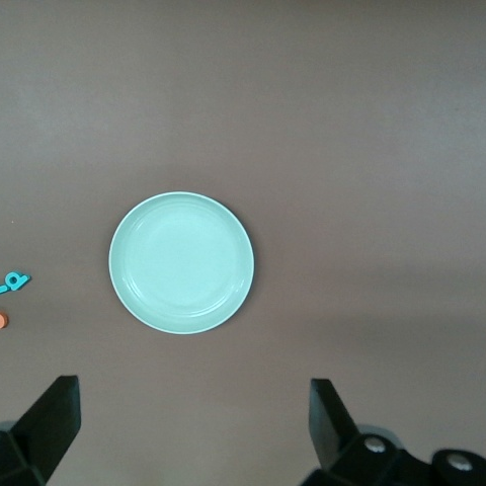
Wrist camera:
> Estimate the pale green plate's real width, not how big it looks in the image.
approx. 200mm
